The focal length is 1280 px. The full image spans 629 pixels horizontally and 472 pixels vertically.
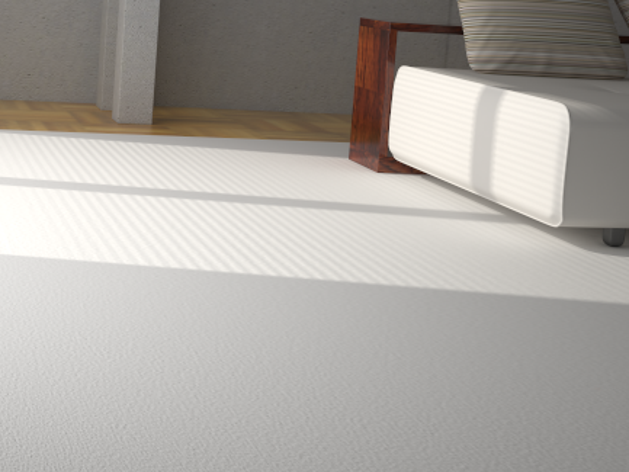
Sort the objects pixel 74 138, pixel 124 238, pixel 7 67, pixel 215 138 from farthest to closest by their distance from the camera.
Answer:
pixel 7 67, pixel 215 138, pixel 74 138, pixel 124 238

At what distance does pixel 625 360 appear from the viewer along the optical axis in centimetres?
342

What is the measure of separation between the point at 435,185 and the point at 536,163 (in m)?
1.19

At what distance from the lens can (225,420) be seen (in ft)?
8.83

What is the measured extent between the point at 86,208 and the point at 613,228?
6.31ft

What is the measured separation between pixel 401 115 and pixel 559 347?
263 centimetres

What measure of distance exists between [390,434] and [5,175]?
298 cm

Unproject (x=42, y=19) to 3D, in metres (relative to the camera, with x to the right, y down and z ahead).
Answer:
(-1.69, -1.35, 7.84)

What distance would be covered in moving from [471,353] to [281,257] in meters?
1.02

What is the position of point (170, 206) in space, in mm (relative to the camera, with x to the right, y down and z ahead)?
(-547, -109, 4886)

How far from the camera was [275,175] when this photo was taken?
230 inches

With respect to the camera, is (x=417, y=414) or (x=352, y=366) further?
(x=352, y=366)

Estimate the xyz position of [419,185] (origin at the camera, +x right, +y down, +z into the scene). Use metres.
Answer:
(0.47, -0.23, 5.92)

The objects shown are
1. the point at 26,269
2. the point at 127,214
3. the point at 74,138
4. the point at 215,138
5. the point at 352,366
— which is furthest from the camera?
the point at 215,138

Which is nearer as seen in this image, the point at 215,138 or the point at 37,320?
the point at 37,320

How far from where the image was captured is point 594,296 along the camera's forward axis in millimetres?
4086

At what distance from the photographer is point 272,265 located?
410 centimetres

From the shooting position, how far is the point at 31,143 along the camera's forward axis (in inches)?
243

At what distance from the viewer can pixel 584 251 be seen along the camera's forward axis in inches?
187

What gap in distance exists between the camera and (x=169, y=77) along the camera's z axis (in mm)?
8182

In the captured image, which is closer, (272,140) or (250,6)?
(272,140)

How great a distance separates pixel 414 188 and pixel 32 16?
3.17 m

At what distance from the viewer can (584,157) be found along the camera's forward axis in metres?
4.67
